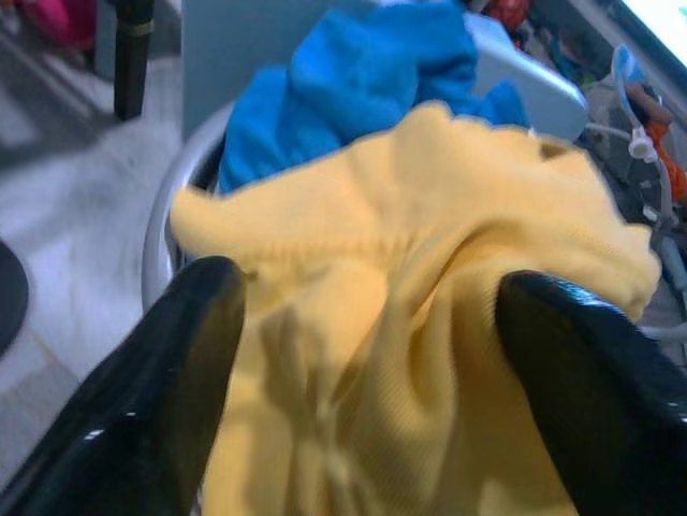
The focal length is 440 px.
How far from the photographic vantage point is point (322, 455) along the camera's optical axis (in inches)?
4.29

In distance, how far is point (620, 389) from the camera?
0.063 meters

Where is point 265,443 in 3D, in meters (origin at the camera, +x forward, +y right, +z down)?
(0.122, -0.023, 0.052)

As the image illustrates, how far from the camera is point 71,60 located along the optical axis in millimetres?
905

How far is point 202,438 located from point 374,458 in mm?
38

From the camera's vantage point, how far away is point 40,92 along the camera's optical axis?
0.855m

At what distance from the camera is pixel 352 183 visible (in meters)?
0.176

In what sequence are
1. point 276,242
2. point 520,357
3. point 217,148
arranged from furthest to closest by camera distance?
point 217,148 → point 276,242 → point 520,357

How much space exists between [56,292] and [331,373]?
2.535 feet

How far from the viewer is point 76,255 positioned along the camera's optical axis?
2.484 ft

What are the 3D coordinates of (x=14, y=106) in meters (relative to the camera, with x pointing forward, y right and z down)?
(0.824, -0.637, -0.290)

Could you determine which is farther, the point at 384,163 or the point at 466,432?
the point at 384,163

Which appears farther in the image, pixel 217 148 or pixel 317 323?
pixel 217 148

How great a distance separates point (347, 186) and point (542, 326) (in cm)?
10.9

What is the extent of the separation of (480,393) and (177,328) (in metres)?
0.062

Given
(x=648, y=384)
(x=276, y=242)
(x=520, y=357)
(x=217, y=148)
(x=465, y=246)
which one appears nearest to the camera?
(x=648, y=384)

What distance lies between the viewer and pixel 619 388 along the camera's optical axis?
6.3 centimetres

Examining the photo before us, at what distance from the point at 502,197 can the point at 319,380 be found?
0.080 metres

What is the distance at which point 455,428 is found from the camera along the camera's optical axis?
0.090 meters

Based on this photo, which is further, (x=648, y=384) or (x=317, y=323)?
(x=317, y=323)

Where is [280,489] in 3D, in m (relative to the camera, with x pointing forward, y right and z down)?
(0.117, -0.018, 0.062)

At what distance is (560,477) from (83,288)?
2.699 ft

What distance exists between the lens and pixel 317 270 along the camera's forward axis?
0.472ft
